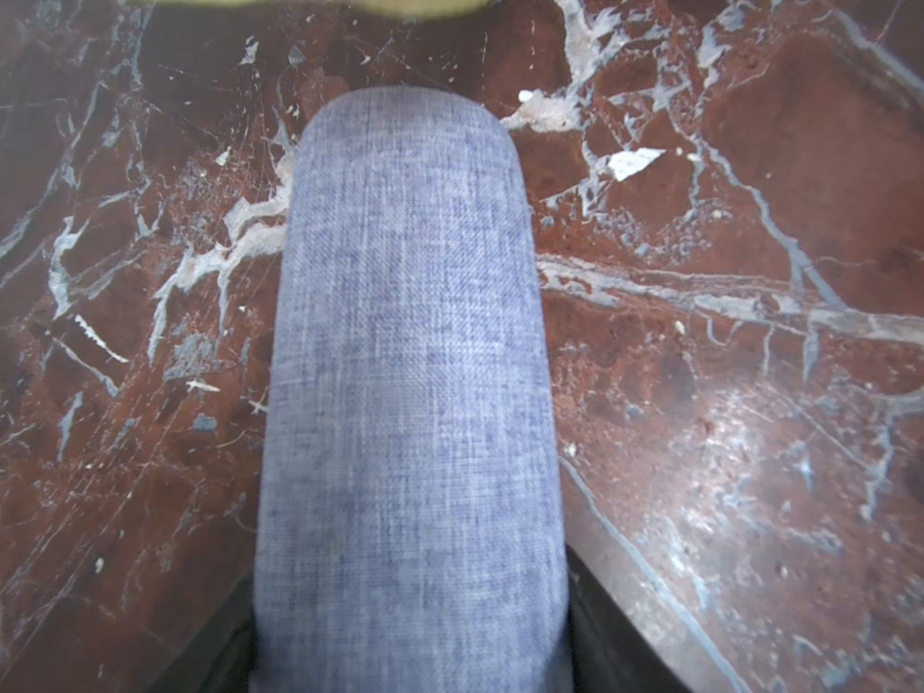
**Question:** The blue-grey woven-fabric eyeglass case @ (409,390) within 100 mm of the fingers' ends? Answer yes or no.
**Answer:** Yes.

